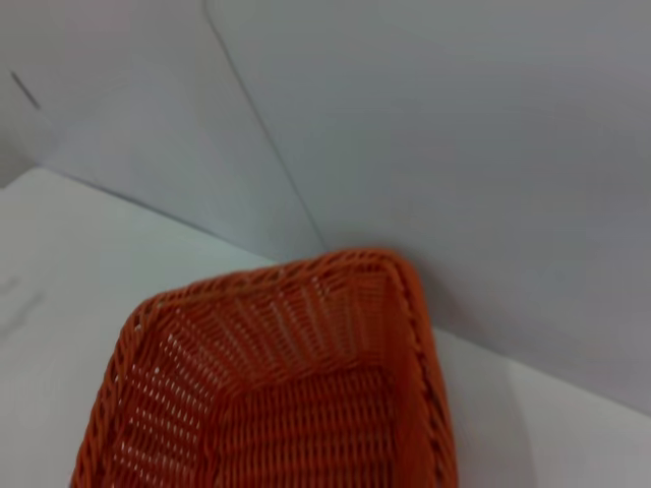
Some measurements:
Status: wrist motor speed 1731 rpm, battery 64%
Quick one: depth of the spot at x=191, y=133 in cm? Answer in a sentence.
The camera's distance to the spot at x=191, y=133 comes out to 44.6cm.
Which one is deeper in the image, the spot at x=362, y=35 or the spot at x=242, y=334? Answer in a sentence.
In terms of distance to the camera, between the spot at x=242, y=334 and the spot at x=362, y=35 the larger belongs to the spot at x=242, y=334.
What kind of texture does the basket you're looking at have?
A woven, wicker-like texture
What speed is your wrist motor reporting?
1731 rpm
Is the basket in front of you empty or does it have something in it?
The part of the basket in view looks empty.
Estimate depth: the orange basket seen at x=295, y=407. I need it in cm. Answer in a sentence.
The camera is separated from the orange basket seen at x=295, y=407 by 43.1cm.
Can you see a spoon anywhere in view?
No, there isn't one.
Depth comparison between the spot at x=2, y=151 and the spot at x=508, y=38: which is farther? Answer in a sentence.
Between the spot at x=2, y=151 and the spot at x=508, y=38, the one lying at greater depth is the spot at x=2, y=151.
